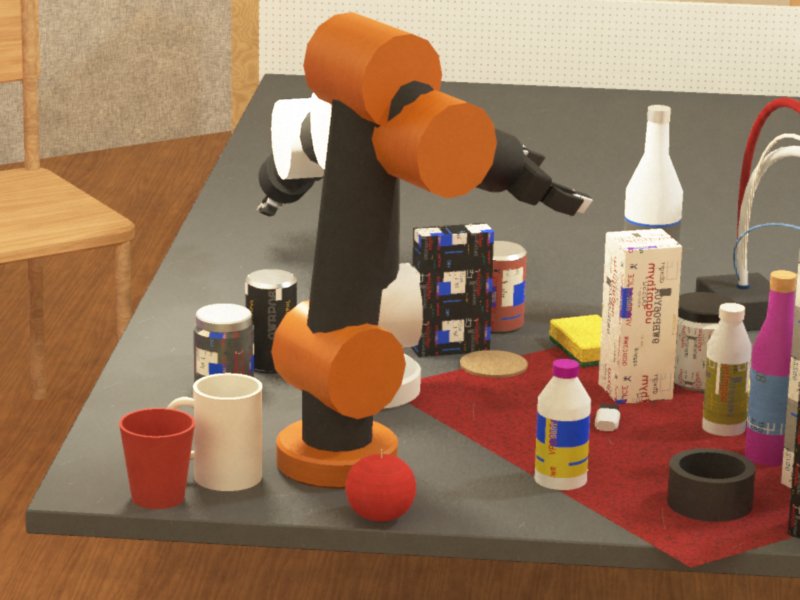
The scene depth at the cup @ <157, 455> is 285 centimetres.
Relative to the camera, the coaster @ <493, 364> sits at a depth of 332 centimetres.
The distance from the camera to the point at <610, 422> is 312 centimetres.
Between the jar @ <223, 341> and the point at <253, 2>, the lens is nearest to the jar @ <223, 341>.
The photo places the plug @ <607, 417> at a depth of 312 centimetres.
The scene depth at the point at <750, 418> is 304 centimetres.
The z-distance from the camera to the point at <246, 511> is 289 centimetres.
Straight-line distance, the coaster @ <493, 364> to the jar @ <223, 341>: 37 centimetres.
